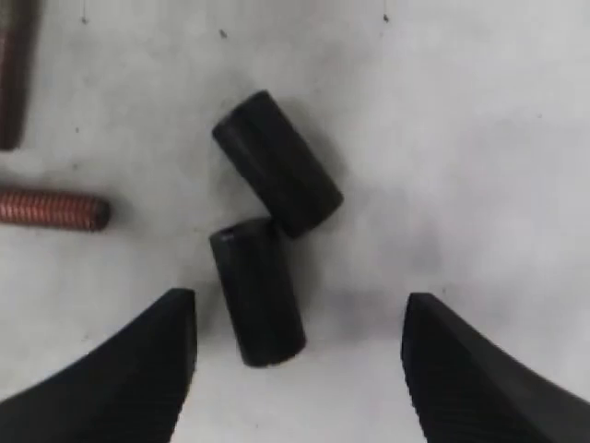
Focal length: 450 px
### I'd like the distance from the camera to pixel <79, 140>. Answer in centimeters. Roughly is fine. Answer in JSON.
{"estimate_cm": 12}

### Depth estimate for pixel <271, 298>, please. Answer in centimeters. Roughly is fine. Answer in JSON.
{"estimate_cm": 11}

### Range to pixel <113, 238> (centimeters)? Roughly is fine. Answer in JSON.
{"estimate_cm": 13}

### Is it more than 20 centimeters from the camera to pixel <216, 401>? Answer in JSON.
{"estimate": false}

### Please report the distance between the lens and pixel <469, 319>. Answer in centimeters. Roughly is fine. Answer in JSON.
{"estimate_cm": 14}

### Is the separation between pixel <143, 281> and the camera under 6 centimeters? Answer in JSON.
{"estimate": false}

